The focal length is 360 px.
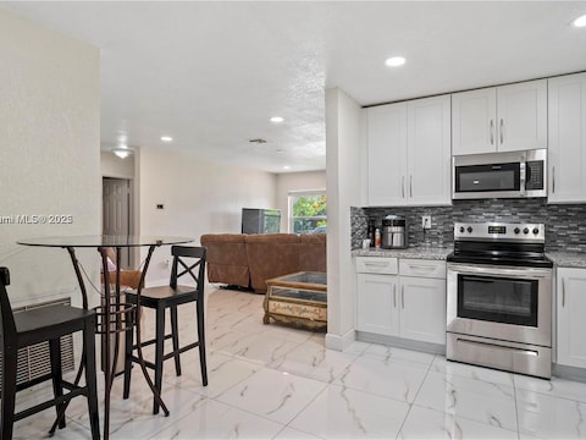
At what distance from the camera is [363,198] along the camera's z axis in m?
3.61

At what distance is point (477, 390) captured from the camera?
2.42 meters

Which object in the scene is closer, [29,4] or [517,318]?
[29,4]

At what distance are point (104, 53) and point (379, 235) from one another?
2816 mm

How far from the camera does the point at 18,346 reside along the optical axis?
157 cm

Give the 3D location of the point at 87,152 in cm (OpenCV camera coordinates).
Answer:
(-139, -46, 249)

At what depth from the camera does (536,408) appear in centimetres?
217

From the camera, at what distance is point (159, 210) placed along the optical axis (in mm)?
6440

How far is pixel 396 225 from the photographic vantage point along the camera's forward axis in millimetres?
3403

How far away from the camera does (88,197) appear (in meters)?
2.50

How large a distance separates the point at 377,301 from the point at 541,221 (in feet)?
5.26

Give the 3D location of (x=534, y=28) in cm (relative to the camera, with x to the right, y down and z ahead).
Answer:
(146, -115, 211)

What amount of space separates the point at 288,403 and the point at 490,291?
175 cm

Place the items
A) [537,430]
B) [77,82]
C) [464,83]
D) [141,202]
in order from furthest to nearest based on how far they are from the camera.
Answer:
[141,202] > [464,83] > [77,82] > [537,430]

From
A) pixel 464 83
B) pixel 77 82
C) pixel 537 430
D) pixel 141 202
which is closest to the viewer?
pixel 537 430

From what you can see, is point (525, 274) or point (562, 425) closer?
point (562, 425)

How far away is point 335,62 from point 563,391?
2.81 m

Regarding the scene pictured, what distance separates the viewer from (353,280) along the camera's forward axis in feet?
11.1

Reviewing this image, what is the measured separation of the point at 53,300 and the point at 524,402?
308 centimetres

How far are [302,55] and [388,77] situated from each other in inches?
31.2

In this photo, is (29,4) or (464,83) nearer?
(29,4)

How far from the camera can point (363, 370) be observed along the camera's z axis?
276 cm

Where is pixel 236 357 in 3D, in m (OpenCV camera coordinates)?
(-0.47, 1.16, 3.03)
